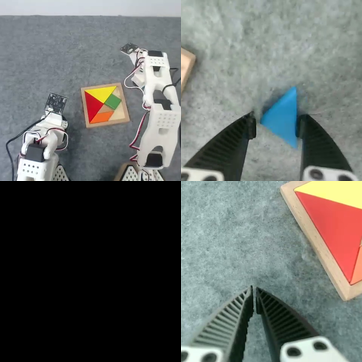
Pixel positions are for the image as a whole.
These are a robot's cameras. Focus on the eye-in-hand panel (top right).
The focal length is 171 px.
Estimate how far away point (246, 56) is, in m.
0.10
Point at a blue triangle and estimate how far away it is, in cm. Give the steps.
Location: (282, 115)
Edges: (262, 117), (296, 117)
Size in the image = 296 − 262 = 34 px
Actual size ≈ 2.3 cm
Distance = focal length × actual size / size in the image = 171 × 2.3 / 34 = 11.6 cm
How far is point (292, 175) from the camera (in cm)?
14.5
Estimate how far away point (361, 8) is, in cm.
9.0
